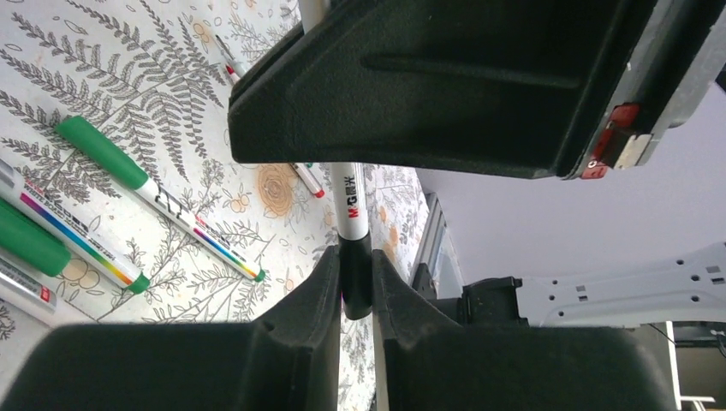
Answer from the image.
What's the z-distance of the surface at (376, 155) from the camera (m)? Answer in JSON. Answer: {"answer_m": 0.093}
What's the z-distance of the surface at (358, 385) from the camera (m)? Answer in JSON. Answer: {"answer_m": 0.349}
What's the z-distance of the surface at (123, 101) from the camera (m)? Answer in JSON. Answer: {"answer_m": 0.194}
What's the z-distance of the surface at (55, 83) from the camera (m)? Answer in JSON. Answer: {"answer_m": 0.166}
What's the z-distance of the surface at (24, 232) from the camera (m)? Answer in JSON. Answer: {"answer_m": 0.138}
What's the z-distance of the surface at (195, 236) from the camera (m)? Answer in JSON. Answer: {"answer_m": 0.215}
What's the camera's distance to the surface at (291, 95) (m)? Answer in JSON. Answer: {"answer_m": 0.083}
